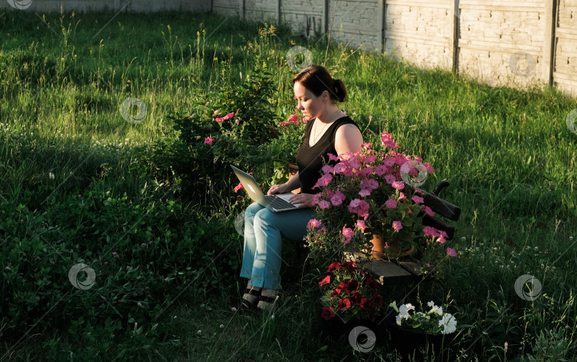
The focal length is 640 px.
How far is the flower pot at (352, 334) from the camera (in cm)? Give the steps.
Edge pixels: (320, 329), (384, 337)
True size ~ 32.9 cm
Apparent size = sqrt((384 - 320)**2 + (337 - 329)**2) = 64 px
Depth = focal length * true size / apparent size = 640 * 32.9 / 64 = 329.0 cm
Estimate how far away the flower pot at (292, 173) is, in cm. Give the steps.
Edge pixels: (292, 163), (295, 193)
True size ~ 20.5 cm
Apparent size = sqrt((295 - 292)**2 + (193 - 163)**2) = 30 px
Depth = focal length * true size / apparent size = 640 * 20.5 / 30 = 437.3 cm
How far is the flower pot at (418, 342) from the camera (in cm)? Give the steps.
Edge pixels: (388, 330), (442, 344)
True size ~ 27.1 cm
Apparent size = sqrt((442 - 388)**2 + (344 - 330)**2) = 56 px
Depth = focal length * true size / apparent size = 640 * 27.1 / 56 = 309.7 cm
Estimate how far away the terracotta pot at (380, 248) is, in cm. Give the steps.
Edge pixels: (370, 240), (411, 254)
True size ~ 23.4 cm
Apparent size = sqrt((411 - 370)**2 + (254 - 240)**2) = 43 px
Depth = focal length * true size / apparent size = 640 * 23.4 / 43 = 348.3 cm
